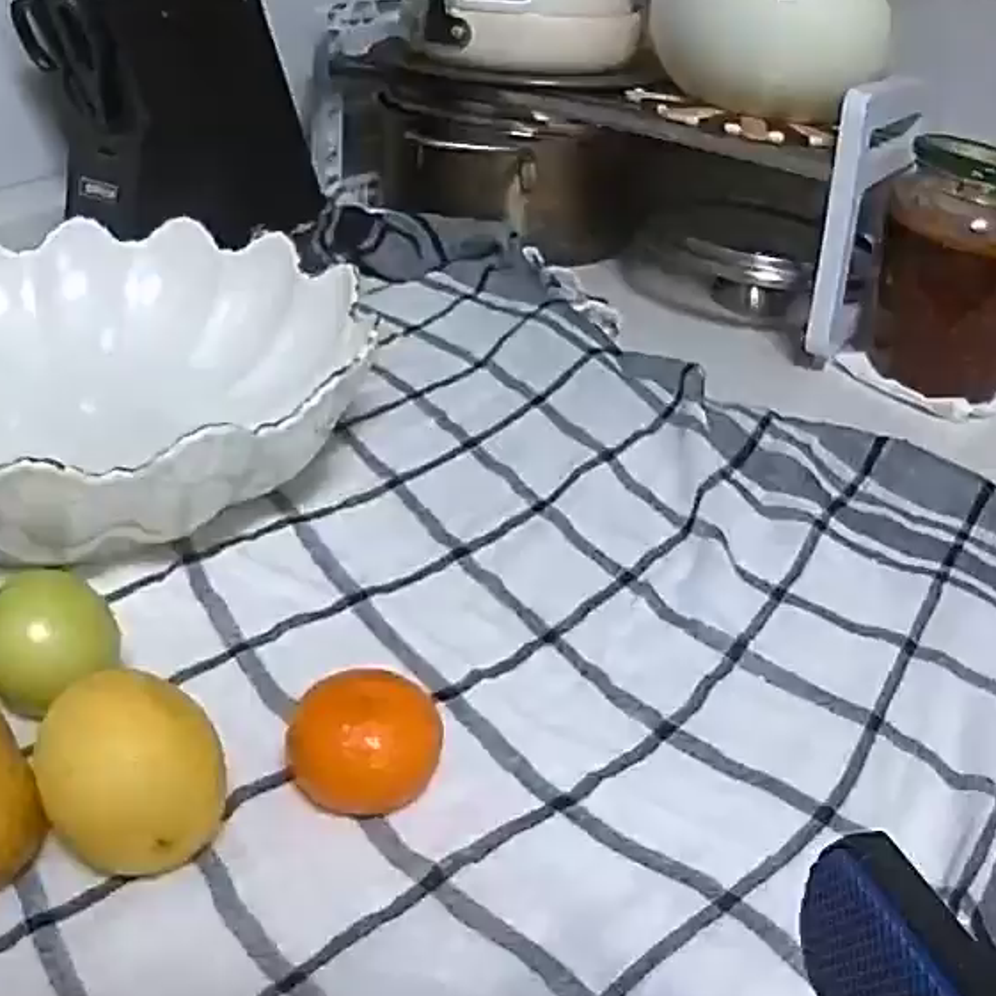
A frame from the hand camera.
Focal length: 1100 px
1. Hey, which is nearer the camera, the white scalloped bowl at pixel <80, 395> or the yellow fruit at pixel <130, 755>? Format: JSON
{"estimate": "yellow fruit"}
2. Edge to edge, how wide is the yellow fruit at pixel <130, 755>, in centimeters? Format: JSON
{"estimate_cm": 5.1}
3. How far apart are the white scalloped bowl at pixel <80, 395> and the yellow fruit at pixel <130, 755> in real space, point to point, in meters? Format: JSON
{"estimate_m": 0.303}
